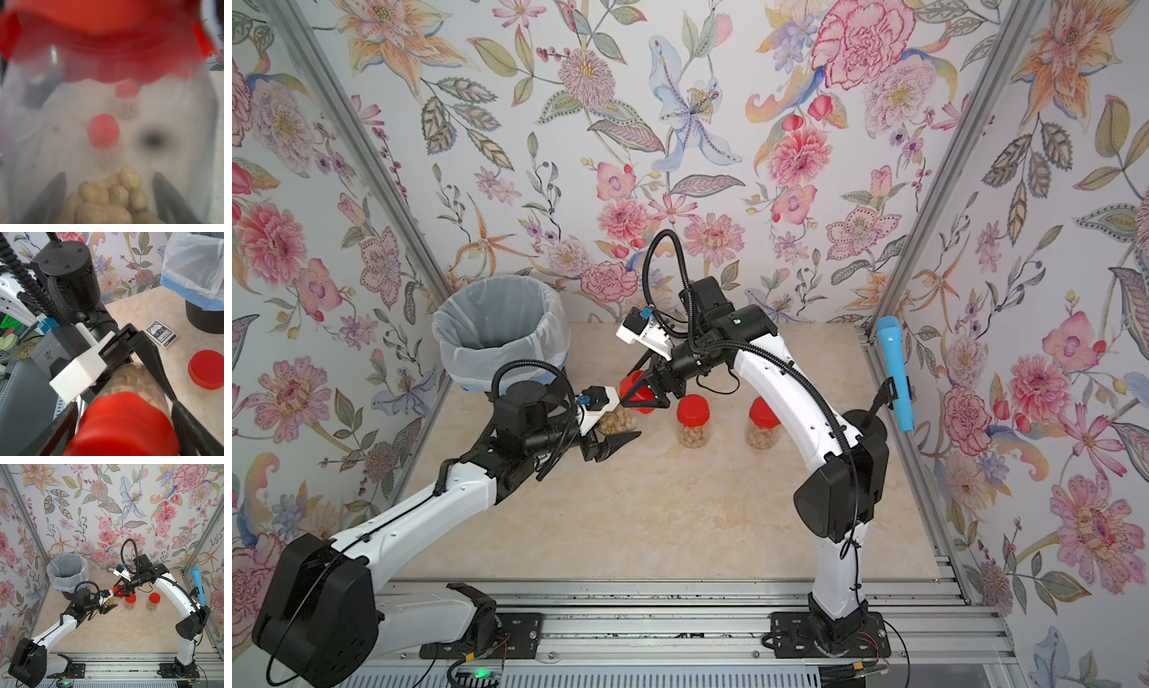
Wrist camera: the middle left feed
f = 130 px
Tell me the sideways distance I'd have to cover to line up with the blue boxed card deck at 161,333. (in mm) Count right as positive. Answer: 133
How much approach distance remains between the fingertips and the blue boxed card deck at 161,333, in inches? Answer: 13.8
